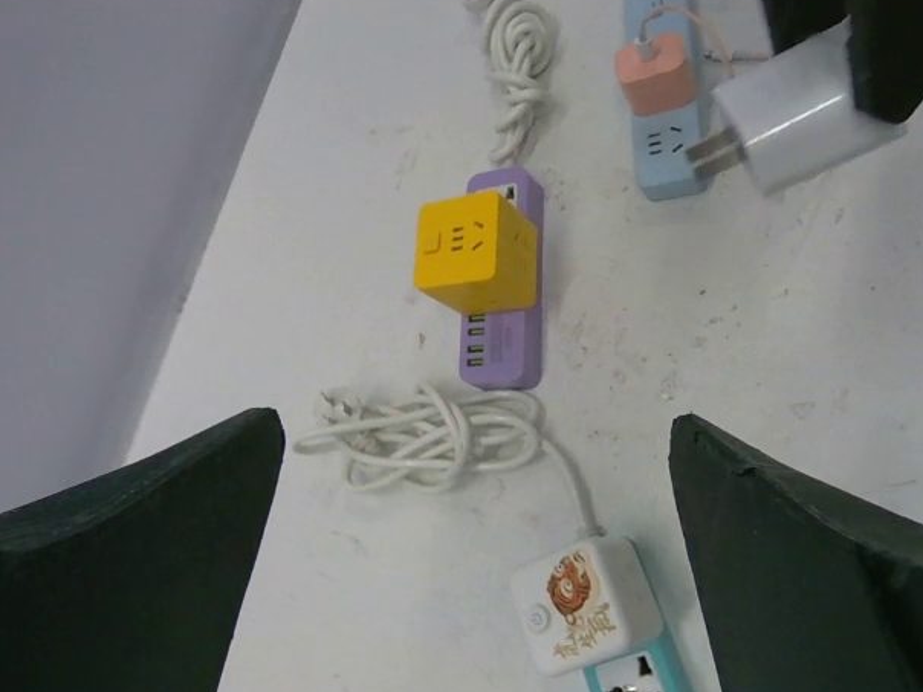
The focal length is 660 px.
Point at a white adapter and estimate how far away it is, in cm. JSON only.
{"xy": [582, 594], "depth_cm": 32.7}
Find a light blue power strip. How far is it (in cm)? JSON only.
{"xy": [663, 133], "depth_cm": 43.5}
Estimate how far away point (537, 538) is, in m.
0.44
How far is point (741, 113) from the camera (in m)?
0.20
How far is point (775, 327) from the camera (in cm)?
40.4
